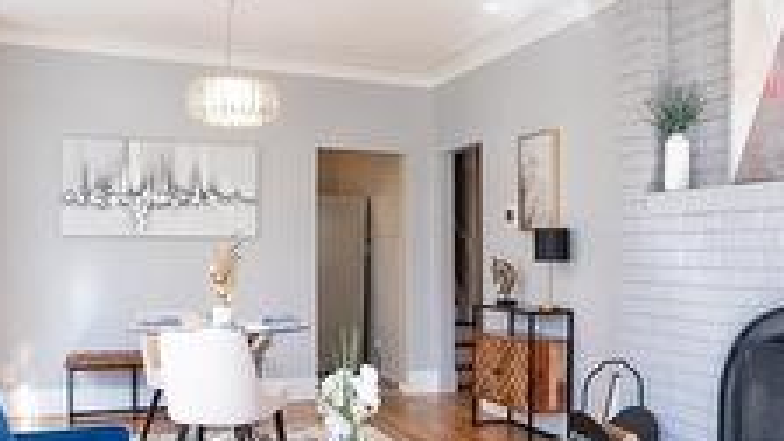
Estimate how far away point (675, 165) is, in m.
3.811
